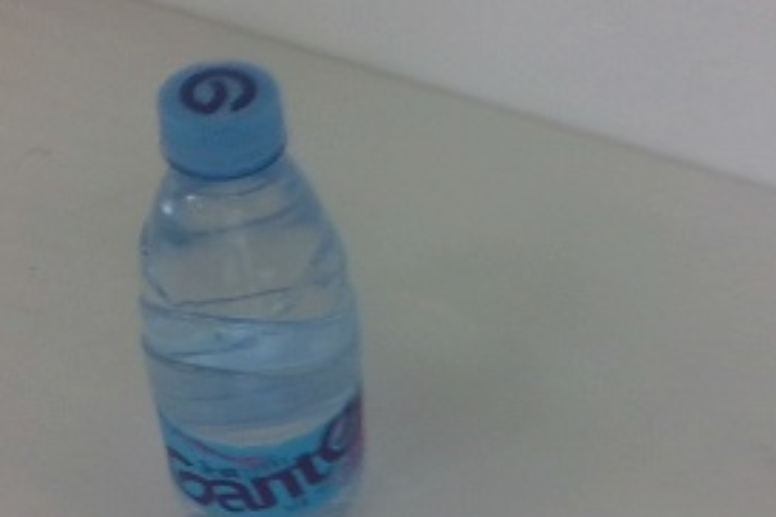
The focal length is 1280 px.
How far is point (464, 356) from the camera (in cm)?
49.3
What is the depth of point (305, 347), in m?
0.36
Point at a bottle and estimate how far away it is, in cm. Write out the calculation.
Position in the image: (251, 325)
Edges: (144, 309), (353, 295)
Size in pixels = √((353 - 144)² + (309 - 295)²) = 209 px
Actual size ≈ 6.0 cm
Distance from the camera = focal length · actual size / size in pixels = 1280 · 6.0 / 209 = 36.7 cm
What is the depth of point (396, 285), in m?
0.52
